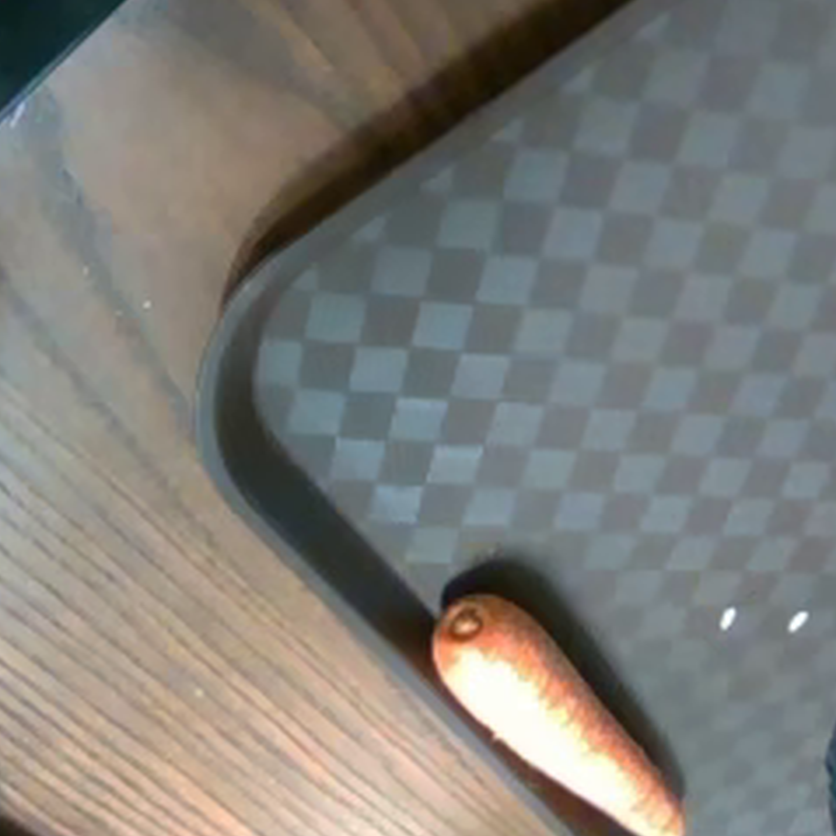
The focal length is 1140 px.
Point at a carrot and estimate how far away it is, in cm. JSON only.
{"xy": [515, 687], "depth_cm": 28.5}
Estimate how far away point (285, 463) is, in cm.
27.3
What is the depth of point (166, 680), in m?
0.303
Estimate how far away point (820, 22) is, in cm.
23.8
